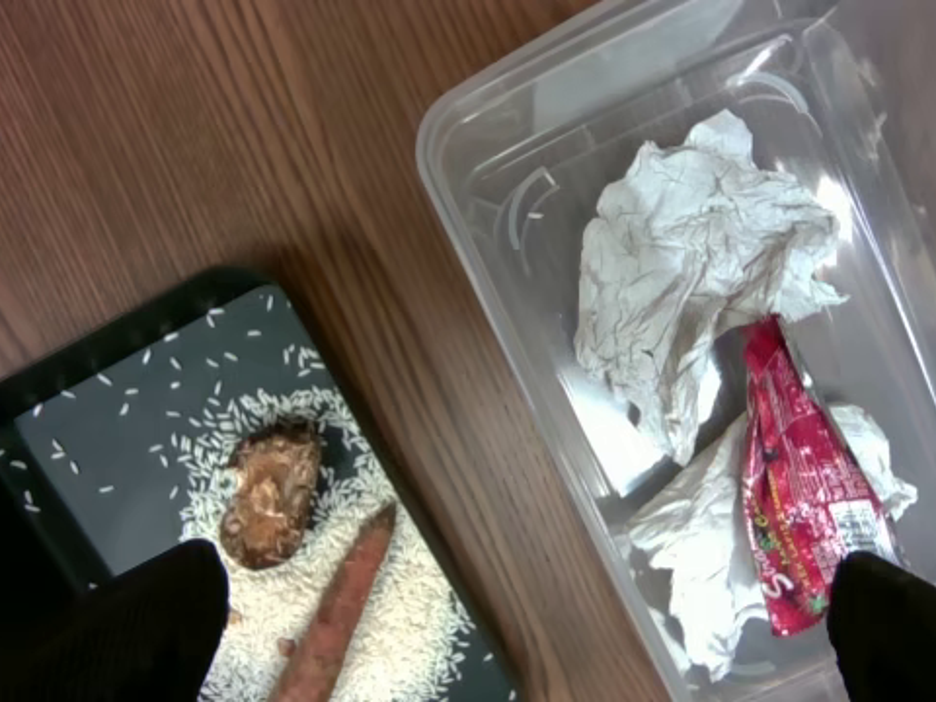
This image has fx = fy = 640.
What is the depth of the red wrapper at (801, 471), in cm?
27.1
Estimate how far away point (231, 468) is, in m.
0.301
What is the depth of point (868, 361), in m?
0.307
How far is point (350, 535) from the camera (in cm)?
30.5
